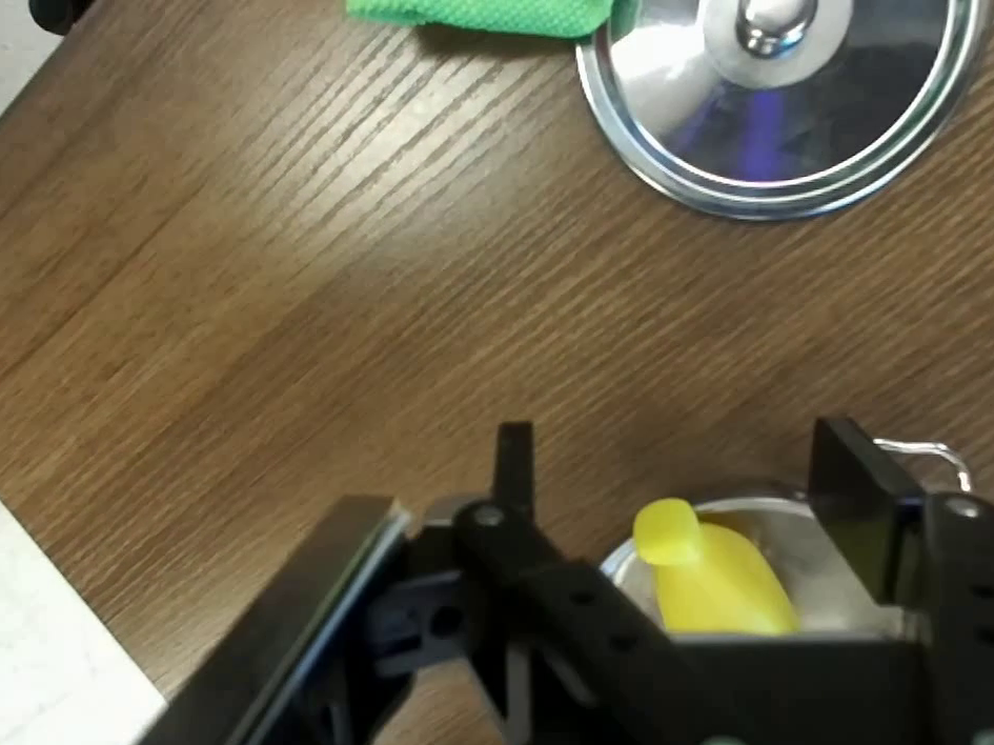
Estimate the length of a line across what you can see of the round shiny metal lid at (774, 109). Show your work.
Real span ≈ 8.6 cm
Edges: (592, 109), (950, 109)
Apparent span = 950 - 592 = 358 px
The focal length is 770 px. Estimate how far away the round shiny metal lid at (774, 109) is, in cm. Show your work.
Depth = focal length · real span / apparent span = 770 · 8.6 / 358 = 18.5 cm
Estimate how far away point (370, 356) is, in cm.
22.5
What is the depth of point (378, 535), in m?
0.113
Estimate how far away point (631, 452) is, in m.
0.215
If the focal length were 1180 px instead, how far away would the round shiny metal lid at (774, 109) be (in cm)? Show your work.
Depth = focal length · real span / apparent span = 1180 · 8.6 / 358 = 28.3 cm
